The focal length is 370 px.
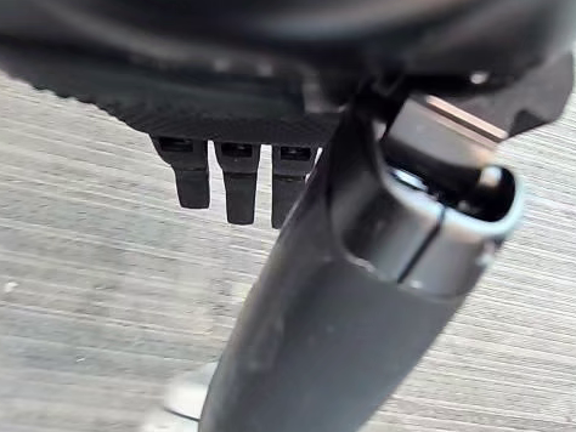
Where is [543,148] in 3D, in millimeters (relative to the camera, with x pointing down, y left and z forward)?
(-156, -594, 844)

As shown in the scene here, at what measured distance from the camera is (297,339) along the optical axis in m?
0.064

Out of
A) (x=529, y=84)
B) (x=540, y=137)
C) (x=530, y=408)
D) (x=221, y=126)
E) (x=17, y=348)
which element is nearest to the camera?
(x=529, y=84)

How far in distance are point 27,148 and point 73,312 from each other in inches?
10.66

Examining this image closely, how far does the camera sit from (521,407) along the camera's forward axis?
2.226 feet

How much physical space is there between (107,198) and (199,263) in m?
0.182

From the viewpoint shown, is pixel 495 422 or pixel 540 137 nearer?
pixel 495 422

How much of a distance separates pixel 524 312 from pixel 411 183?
0.843m

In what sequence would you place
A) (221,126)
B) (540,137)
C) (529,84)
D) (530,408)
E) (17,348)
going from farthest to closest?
(540,137)
(530,408)
(17,348)
(221,126)
(529,84)

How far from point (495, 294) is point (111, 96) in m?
0.824

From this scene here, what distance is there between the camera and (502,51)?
48 millimetres

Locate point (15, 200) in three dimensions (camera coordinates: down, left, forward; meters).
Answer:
(-0.023, 0.422, 0.584)

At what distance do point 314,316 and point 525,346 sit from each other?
836 mm

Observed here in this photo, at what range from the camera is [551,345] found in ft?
2.369

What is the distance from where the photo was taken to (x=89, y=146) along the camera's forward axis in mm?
619

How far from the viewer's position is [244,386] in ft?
0.252

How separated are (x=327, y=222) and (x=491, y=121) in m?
0.029

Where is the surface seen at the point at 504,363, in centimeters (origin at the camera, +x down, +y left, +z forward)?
(28.6, -42.0, 69.5)

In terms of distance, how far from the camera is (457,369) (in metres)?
0.673

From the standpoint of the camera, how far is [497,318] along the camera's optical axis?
2.345 ft

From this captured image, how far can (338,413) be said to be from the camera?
0.071 meters

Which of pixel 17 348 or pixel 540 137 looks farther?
pixel 540 137

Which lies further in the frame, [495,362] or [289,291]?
[495,362]
